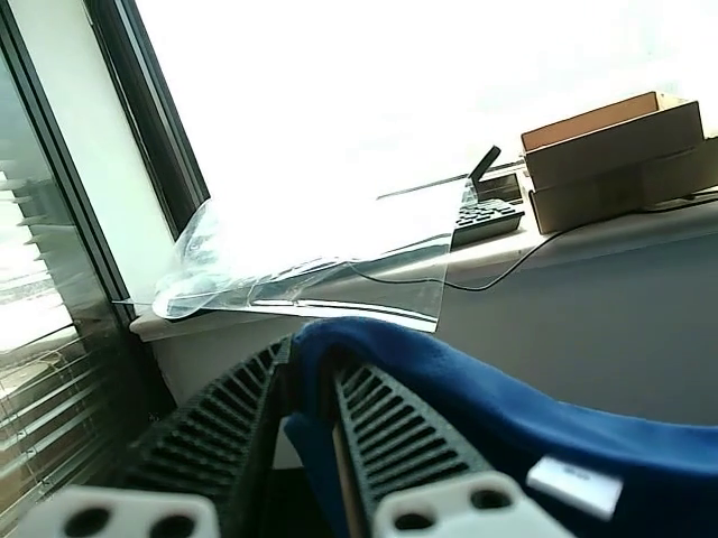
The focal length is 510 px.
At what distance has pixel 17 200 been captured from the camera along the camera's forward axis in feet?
2.027

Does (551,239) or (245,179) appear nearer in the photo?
(551,239)

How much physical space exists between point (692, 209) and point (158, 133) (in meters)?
0.737

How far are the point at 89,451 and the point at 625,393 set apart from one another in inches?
24.29

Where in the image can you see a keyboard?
[486,218]

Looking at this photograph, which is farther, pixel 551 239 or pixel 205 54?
pixel 205 54

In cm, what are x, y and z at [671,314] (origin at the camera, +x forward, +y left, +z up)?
(49.8, -31.5, -5.2)

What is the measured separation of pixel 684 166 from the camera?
0.486 metres

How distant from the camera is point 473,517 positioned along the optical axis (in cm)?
7.0

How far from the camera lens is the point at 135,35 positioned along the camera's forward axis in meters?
0.817

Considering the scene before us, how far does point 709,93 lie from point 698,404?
452 mm

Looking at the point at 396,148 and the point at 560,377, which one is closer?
the point at 560,377

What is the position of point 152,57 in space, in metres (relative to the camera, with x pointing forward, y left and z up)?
(0.846, 0.322, 0.335)

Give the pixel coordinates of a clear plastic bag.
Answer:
(314,257)

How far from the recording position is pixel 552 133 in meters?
0.671

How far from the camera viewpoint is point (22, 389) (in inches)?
22.28

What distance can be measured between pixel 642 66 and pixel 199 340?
72.3 centimetres

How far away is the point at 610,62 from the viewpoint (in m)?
0.726

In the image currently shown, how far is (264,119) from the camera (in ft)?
2.818
